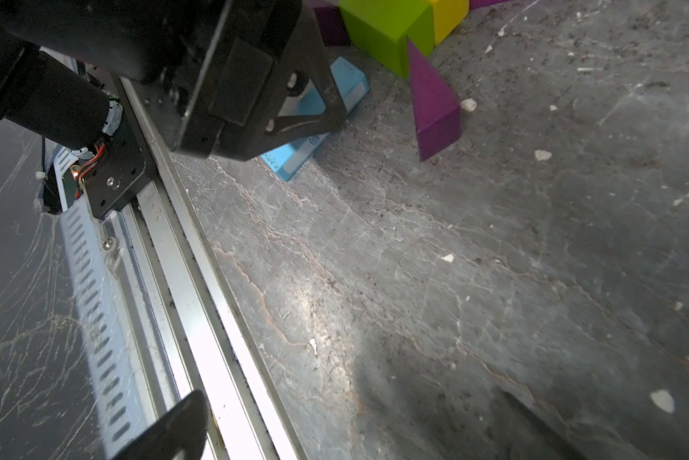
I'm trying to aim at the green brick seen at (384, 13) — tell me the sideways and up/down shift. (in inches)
Right by 0.7 inches / up by 4.9 inches
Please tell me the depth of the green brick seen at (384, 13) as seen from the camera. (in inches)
6.9 inches
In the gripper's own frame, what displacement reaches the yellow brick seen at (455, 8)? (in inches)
Right by 2.4 inches / up by 5.1 inches / forward by 6.2 inches
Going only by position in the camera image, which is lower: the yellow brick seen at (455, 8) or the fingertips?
The fingertips
